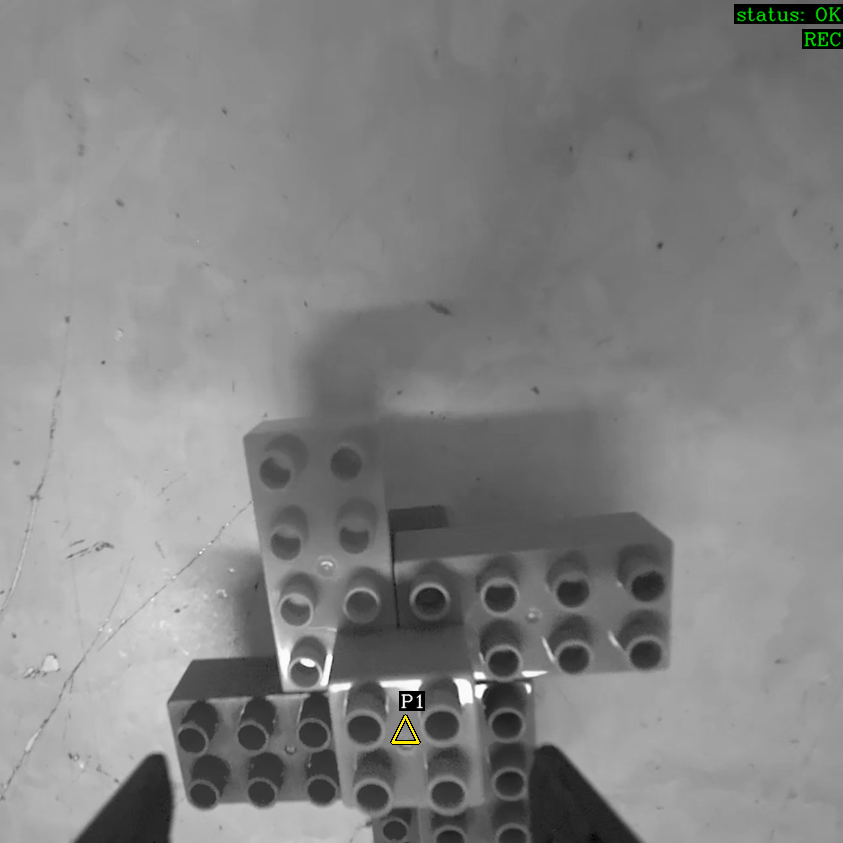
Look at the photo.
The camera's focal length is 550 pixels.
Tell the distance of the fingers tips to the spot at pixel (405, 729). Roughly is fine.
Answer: 1 inch
